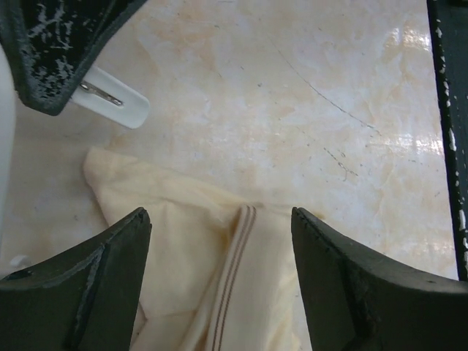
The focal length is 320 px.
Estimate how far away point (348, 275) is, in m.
0.081
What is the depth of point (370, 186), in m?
0.228
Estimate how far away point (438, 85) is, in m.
0.259
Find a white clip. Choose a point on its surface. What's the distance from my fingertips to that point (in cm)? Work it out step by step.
Where the fingertips would meet: at (220, 216), depth ≈ 14.9 cm
White clip: at (104, 94), depth ≈ 11.4 cm
Forward = object depth - fingertip depth = 11.4 - 14.9 = -3.5 cm
Right of the fingertips ≈ -4.2 cm
Down from the fingertips ≈ -4.9 cm
Straight-line distance = √(forward² + right² + down²) = √((-3.5)² + (-4.2)² + (-4.9)²) = 7.3 cm
